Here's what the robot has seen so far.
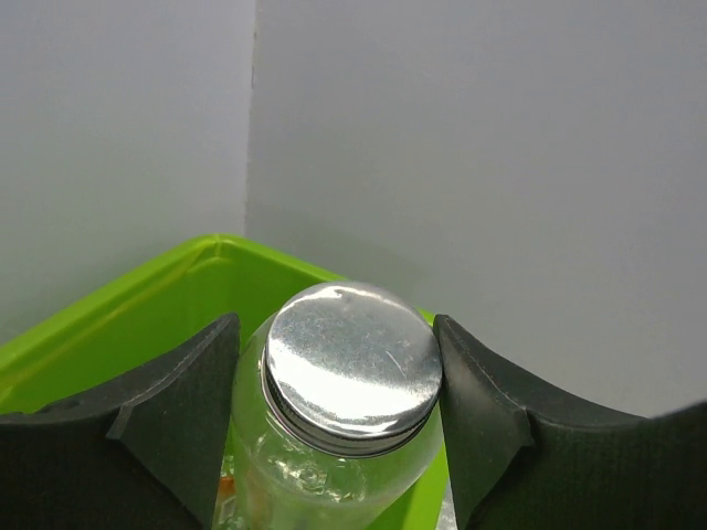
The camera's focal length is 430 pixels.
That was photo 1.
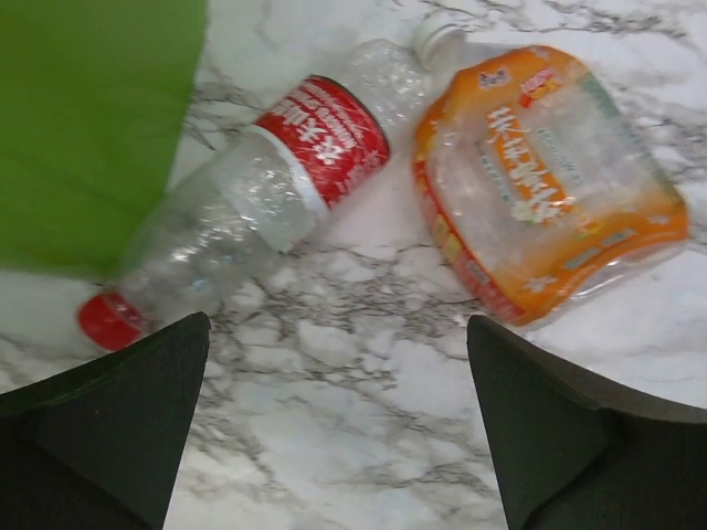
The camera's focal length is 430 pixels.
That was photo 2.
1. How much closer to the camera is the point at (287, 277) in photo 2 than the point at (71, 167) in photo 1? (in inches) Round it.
2
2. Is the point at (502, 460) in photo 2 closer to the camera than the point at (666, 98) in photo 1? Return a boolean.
True
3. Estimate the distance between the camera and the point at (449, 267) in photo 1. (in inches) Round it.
20
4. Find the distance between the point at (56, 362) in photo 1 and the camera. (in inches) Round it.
12
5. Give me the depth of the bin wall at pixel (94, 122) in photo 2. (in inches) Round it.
7
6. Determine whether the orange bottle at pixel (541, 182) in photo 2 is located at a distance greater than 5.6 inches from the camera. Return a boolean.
True
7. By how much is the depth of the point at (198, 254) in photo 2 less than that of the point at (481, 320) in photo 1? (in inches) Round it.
11
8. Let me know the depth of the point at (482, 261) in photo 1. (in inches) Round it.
19
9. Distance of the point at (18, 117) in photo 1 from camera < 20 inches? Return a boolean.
True
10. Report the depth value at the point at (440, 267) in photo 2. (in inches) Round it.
11
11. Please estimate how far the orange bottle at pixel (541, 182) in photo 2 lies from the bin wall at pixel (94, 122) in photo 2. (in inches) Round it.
9
